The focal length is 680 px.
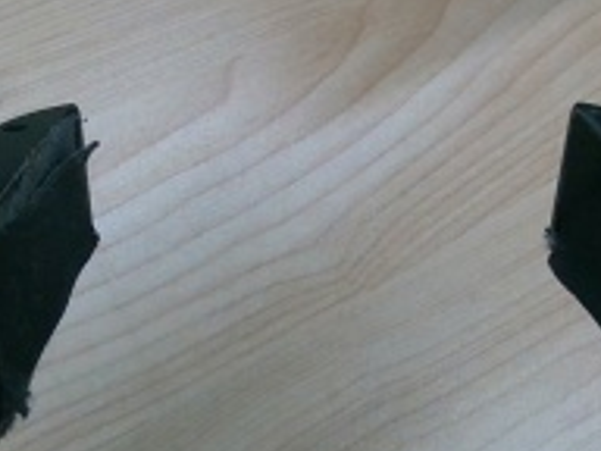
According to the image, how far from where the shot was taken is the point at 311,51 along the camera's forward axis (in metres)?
0.221

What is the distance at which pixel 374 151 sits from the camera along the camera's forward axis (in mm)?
209

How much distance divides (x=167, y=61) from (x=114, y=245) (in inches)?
2.52

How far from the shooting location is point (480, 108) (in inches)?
8.66

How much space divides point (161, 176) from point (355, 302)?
66 millimetres

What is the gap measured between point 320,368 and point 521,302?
61 millimetres

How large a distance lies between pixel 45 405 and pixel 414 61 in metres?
0.152

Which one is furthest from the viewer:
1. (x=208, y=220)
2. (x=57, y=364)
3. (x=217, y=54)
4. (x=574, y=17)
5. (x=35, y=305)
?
(x=574, y=17)

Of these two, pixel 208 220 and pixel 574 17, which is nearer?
pixel 208 220

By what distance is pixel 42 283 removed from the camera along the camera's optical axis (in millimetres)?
90

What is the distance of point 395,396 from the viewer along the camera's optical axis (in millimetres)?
181

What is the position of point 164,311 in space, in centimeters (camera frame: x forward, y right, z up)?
(18.2, -3.6, -2.3)

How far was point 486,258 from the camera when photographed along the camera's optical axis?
0.200m

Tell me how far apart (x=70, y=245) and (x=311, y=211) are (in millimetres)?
105

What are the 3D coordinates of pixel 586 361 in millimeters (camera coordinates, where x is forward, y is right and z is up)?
(191, 78, -37)

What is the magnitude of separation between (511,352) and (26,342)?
0.460ft

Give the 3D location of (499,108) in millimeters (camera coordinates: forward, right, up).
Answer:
(221, 65, 38)

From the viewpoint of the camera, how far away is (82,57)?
0.209 meters

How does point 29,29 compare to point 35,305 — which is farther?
point 29,29

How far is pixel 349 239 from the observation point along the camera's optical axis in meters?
0.197

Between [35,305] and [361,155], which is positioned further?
[361,155]

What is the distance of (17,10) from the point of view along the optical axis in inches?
8.37

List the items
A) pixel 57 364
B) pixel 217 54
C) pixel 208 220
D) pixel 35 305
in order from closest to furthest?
pixel 35 305 → pixel 57 364 → pixel 208 220 → pixel 217 54
